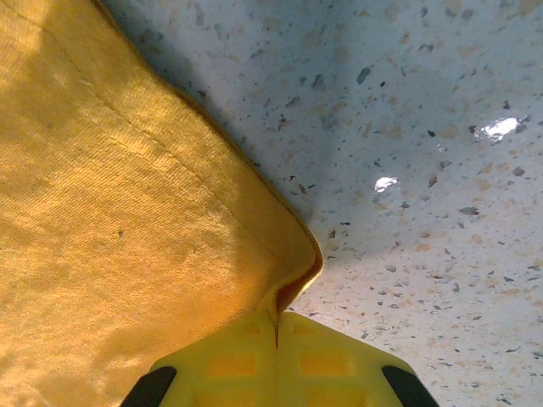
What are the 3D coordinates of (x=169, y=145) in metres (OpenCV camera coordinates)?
(-0.026, -0.015, 0.082)

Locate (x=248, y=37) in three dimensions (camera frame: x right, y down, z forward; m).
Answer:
(-0.005, -0.035, 0.068)

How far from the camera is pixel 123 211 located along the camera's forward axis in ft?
0.323

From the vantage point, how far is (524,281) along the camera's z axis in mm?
92

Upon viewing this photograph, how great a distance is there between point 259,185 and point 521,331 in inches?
3.74

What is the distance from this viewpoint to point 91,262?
0.115 metres

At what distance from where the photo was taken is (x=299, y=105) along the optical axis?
0.243 ft

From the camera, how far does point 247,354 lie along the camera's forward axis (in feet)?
0.230

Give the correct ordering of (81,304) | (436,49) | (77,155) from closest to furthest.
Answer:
(436,49) → (77,155) → (81,304)

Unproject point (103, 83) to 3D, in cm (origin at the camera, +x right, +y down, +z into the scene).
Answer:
(-3.9, -2.8, 7.5)

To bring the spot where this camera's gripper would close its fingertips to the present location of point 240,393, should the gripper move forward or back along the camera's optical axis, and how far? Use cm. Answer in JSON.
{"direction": "back", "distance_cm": 3.5}

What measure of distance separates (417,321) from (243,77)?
0.092m

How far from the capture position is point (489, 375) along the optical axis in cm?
11.9

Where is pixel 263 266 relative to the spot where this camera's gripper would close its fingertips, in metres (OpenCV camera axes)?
(-0.004, -0.016, 0.009)

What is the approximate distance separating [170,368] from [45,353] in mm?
138

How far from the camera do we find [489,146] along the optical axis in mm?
72

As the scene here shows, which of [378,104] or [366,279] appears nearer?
[378,104]

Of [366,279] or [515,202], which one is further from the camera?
[366,279]

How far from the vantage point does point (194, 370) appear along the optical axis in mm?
62

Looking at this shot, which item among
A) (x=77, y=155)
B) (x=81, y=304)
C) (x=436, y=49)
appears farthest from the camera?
(x=81, y=304)

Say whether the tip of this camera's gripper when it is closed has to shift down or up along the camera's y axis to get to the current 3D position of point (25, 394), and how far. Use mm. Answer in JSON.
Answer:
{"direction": "down", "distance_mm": 75}

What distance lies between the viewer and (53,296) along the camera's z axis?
0.131m

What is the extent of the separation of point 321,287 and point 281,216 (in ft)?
0.101

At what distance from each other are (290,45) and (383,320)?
0.294ft

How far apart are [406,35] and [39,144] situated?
0.308ft

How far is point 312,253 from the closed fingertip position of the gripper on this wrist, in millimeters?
23

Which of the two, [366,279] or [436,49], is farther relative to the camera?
[366,279]
